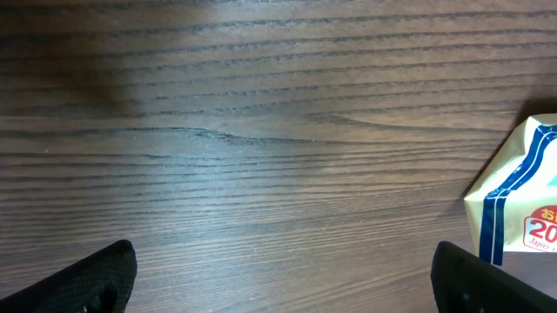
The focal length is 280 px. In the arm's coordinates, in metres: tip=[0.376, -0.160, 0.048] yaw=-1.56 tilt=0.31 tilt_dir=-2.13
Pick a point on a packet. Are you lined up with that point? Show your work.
Packet: at (511, 196)
Spot straight below the gripper: (247, 159)
Offset right in the picture ≈ 0.182 m
Offset up in the picture ≈ -0.054 m
Picture right, in the arm's axes = (cos(yaw), sin(yaw)) = (cos(-1.56), sin(-1.56)) = (0.011, -1.000)
Picture up, in the arm's axes = (-sin(yaw), cos(yaw)) = (1.000, 0.011)
Move = offset right × picture right + offset up × picture up = 0.182 × (0.011, -1.000) + (-0.054) × (1.000, 0.011) = (-0.052, -0.183) m
Goal = tip + move = (0.376, -0.160) + (-0.052, -0.183) = (0.324, -0.343) m
Length of the move = √((-0.052)² + (-0.183)²) = 0.190 m
Lined up (within 0.02 m)? 0.190 ≥ 0.02, so no
